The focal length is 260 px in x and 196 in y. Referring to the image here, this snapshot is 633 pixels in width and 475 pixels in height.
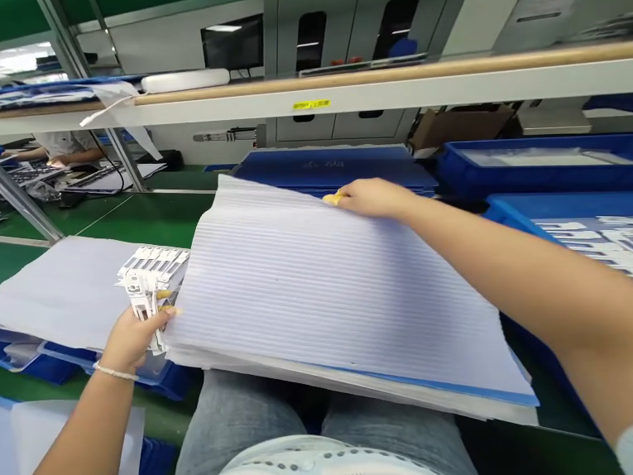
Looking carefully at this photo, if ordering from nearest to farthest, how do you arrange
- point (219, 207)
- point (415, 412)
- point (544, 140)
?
point (219, 207)
point (415, 412)
point (544, 140)

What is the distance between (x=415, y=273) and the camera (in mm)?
409

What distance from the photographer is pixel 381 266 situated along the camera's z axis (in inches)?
15.69

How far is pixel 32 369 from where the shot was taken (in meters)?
0.64

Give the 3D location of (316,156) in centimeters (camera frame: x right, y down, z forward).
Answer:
(-1.5, -33.3, 87.1)

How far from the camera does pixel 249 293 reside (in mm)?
339

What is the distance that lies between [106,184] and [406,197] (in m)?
1.42

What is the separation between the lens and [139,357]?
0.26 m

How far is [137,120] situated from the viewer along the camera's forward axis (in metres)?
0.41

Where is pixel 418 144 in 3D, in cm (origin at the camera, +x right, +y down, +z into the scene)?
(43.0, -57.4, 148.1)

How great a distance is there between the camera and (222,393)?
47.1cm

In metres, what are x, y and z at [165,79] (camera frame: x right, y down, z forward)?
(-0.249, -0.355, 0.396)

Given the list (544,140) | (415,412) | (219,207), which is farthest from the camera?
(544,140)

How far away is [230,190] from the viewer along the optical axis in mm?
407

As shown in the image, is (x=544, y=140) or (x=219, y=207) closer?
(x=219, y=207)

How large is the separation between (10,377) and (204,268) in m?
1.51

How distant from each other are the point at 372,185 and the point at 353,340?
0.903ft

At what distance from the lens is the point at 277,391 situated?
0.54m

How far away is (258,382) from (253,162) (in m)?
0.80

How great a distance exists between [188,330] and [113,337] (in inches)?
3.80

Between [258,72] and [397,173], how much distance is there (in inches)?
48.14
